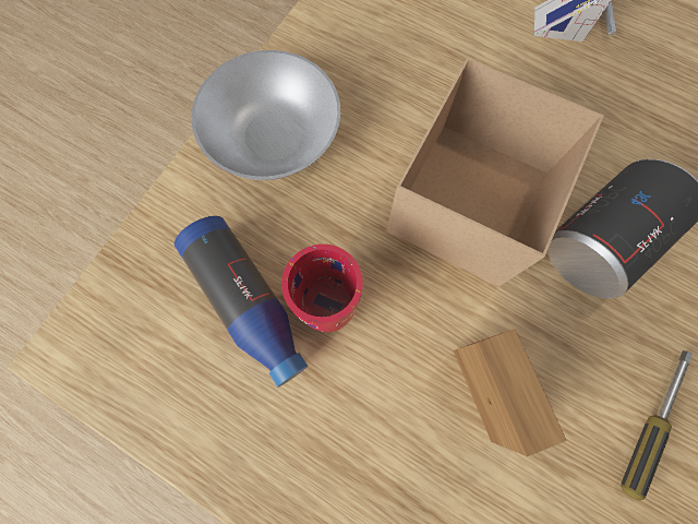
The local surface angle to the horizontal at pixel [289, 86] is 48°.
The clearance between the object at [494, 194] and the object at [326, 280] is 61 mm.
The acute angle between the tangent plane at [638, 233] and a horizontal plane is 7°.
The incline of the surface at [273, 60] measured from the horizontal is 66°.
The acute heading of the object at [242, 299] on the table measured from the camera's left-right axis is 55°.
